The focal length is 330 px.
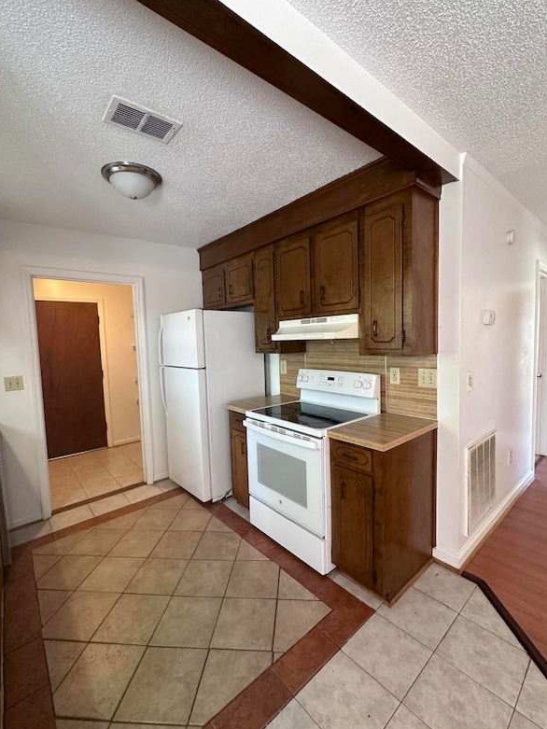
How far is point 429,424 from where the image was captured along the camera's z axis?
2.00 metres

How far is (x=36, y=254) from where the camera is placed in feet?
8.82

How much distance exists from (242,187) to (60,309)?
3276mm

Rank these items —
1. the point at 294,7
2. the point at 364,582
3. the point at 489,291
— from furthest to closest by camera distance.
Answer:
the point at 489,291 → the point at 364,582 → the point at 294,7

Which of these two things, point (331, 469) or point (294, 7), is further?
point (331, 469)

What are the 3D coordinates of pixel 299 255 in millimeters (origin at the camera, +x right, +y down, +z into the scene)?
(189, -807, 2463)

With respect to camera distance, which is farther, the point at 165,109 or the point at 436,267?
the point at 436,267

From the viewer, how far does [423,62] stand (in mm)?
1206

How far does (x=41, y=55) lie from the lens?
3.61 feet

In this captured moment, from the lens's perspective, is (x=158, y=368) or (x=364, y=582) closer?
(x=364, y=582)

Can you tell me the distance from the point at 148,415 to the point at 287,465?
1788 millimetres

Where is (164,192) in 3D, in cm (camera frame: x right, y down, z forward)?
(-71, -111, 216)

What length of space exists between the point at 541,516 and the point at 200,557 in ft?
8.50

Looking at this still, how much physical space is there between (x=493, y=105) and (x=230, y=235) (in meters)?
2.11

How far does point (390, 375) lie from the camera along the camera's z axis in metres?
2.28

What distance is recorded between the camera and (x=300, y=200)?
7.72ft

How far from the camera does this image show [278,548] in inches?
90.4

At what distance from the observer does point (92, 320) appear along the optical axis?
4.44m

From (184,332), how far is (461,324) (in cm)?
209

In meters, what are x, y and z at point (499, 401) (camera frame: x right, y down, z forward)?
(1.66, 0.27, 2.45)

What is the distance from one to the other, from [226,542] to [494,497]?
1.97 meters

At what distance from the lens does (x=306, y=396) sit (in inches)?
110

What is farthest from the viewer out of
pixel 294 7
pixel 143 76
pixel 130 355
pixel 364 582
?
pixel 130 355
